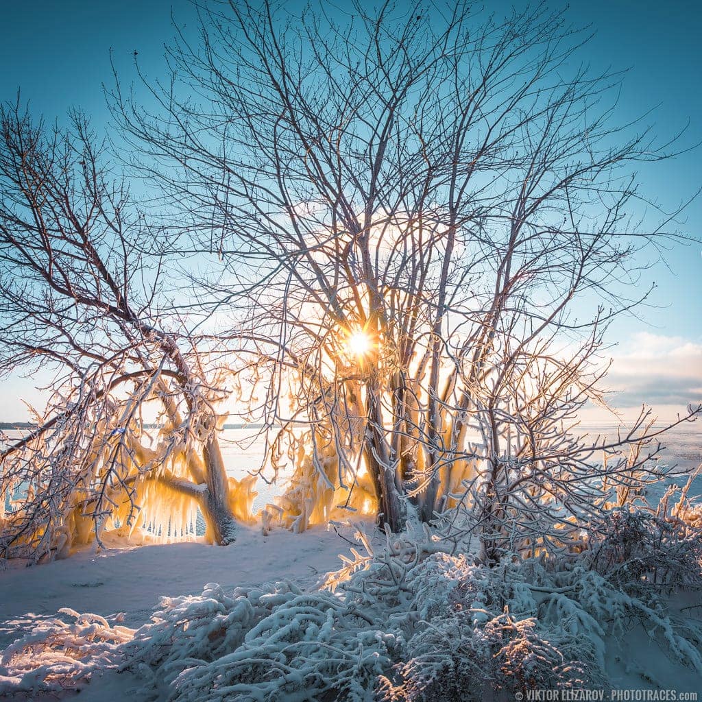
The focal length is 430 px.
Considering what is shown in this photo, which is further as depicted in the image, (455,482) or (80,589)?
(455,482)

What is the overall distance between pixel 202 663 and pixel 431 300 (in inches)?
145

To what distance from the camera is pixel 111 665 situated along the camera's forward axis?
9.83ft

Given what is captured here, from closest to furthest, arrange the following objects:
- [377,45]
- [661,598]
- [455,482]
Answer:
[661,598] < [377,45] < [455,482]

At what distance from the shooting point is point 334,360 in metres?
3.43

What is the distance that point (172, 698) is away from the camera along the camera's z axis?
262cm

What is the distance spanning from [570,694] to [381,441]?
4191 mm

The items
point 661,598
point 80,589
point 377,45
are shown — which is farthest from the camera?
point 80,589

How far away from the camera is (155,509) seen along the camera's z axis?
8.24 metres

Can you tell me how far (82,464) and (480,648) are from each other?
465 cm

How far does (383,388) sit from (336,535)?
12.5 feet

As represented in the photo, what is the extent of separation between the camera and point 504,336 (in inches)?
124

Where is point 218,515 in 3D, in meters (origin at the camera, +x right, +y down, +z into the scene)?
(-2.49, 3.09, 8.04)

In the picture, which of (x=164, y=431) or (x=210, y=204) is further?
(x=164, y=431)

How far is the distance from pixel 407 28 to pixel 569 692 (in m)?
6.00

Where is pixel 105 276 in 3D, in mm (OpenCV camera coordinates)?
(-3742, -1136, 6531)

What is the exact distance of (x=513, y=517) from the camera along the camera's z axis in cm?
329

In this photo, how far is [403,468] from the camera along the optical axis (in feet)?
24.9

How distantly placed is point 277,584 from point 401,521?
3.72m

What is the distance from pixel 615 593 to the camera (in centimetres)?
289

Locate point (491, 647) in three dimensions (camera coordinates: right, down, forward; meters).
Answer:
(0.77, 1.64, 2.36)

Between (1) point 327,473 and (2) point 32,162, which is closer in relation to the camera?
(2) point 32,162

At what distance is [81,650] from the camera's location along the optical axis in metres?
3.13
